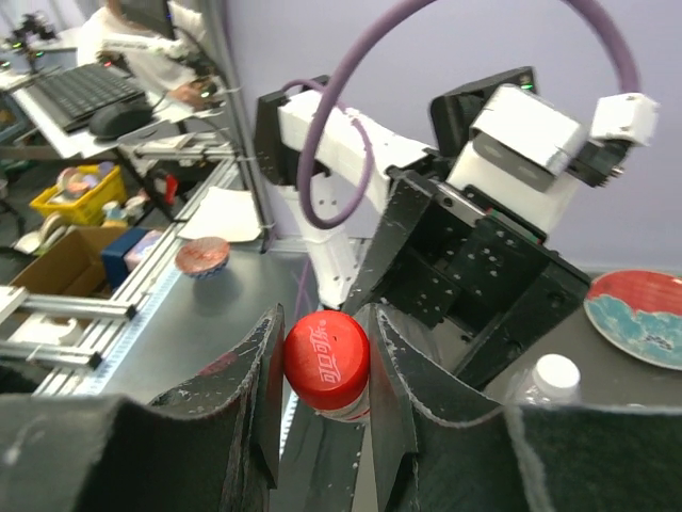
Operator: Compute the depth of the surface at x=590, y=232 in camera coordinates.
Robot: about 83.1 centimetres
Operator: Compute the depth of the surface at x=573, y=25 in camera coordinates.
Robot: about 61.1 centimetres
Operator: Compute the depth of the white cap seen at x=555, y=376 in camera coordinates.
Robot: about 40.7 centimetres
Operator: Compute the depth of the surface at x=421, y=219 in camera coordinates.
Robot: about 21.5 centimetres
